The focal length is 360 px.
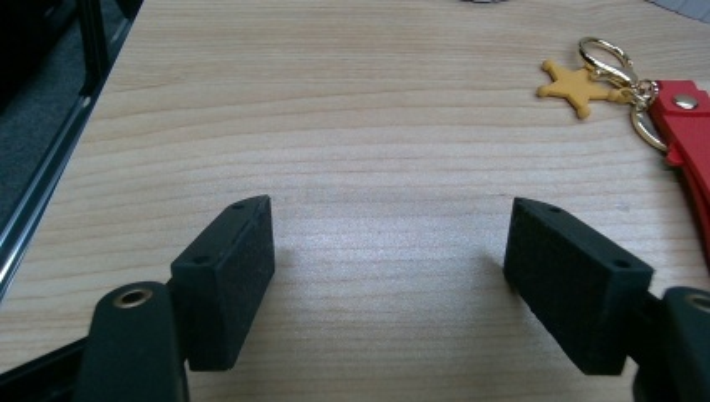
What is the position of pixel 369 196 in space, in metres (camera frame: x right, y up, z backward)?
(0.004, 0.001, -0.117)

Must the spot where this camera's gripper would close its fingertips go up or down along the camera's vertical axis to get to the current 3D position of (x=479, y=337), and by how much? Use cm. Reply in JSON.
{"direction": "down", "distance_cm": 2.9}

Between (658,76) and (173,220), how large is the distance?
190mm

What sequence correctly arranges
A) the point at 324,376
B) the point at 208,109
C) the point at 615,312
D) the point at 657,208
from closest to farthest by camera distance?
the point at 615,312
the point at 324,376
the point at 657,208
the point at 208,109

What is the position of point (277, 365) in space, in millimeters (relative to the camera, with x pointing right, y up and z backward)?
(-20, -42, -93)

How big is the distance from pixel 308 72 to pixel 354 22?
0.037 metres

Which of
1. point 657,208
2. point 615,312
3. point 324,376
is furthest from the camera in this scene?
point 657,208

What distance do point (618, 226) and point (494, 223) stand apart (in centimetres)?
3.8

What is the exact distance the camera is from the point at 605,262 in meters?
0.063

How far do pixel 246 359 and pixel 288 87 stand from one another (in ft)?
0.320

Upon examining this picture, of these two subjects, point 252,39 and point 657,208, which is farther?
point 252,39

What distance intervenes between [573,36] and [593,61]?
0.025 meters

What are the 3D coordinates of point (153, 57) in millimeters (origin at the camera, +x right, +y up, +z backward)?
(-84, 60, -150)

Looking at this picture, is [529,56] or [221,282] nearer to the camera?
[221,282]

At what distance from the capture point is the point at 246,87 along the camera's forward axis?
142mm

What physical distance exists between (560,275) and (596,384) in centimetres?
3.3

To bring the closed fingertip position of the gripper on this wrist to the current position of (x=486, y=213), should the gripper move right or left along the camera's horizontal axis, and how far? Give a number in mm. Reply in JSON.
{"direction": "right", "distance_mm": 32}

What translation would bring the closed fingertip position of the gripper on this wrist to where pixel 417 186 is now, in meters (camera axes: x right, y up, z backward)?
(0.011, 0.012, -0.006)

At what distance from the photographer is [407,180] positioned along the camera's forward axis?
12.0 centimetres

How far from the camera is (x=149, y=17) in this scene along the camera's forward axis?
16.4cm

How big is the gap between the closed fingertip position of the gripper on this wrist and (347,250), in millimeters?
15

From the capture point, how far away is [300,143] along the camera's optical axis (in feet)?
0.420

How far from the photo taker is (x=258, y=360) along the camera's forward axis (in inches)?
3.68

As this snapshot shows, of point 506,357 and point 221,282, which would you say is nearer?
point 221,282

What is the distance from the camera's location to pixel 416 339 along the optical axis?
0.315 ft

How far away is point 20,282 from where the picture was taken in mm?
103

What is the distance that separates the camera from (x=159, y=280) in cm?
10.4
